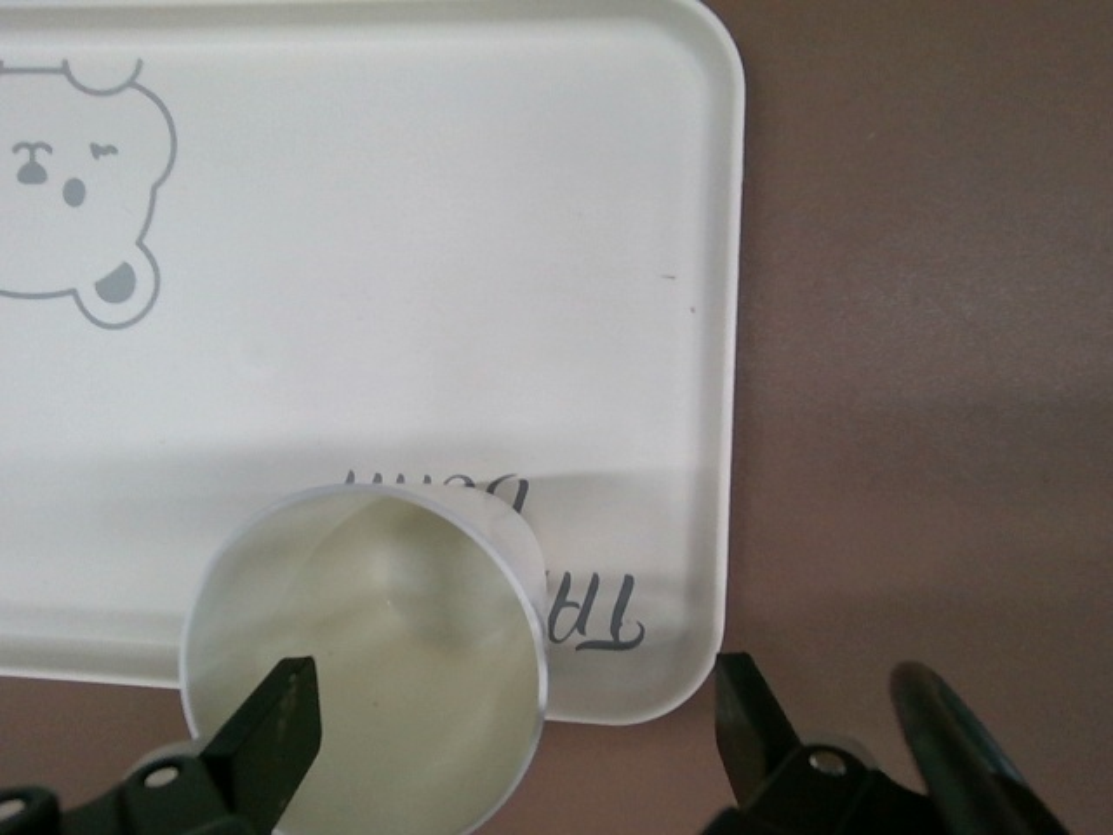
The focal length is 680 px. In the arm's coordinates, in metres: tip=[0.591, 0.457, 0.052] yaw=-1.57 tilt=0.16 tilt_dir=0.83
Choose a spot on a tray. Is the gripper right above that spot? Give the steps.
Tray: at (366, 242)
Going straight down, the gripper lands at: (543, 608)
Offset right in the image: about -0.057 m
Offset up in the image: about 0.116 m
Image right, in the arm's axes = (cos(yaw), sin(yaw)) = (cos(-1.57), sin(-1.57)) = (0.001, -1.000)
Image up, in the arm's axes = (-sin(yaw), cos(yaw)) = (1.000, 0.001)
Move = offset right * image right + offset up * image up = -0.057 * (0.001, -1.000) + 0.116 * (1.000, 0.001) = (0.116, 0.057) m
Target = tip + move = (0.591, 0.457) + (0.116, 0.057) = (0.707, 0.514) m
Distance to move = sqrt(0.116^2 + 0.057^2) = 0.129 m
Lined up (within 0.02 m)? 0.129 >= 0.02, so no
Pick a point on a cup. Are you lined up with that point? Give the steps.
Cup: at (407, 587)
Going straight down, the gripper lands at: (543, 608)
Offset right in the image: about -0.044 m
Offset up in the image: about 0.006 m
Image right, in the arm's axes = (cos(yaw), sin(yaw)) = (cos(-1.57), sin(-1.57)) = (0.001, -1.000)
Image up, in the arm's axes = (-sin(yaw), cos(yaw)) = (1.000, 0.001)
Move = offset right * image right + offset up * image up = -0.044 * (0.001, -1.000) + 0.006 * (1.000, 0.001) = (0.006, 0.044) m
Target = tip + move = (0.591, 0.457) + (0.006, 0.044) = (0.597, 0.501) m
Distance to move = sqrt(0.006^2 + 0.044^2) = 0.044 m
Lined up (within 0.02 m)? 0.044 >= 0.02, so no
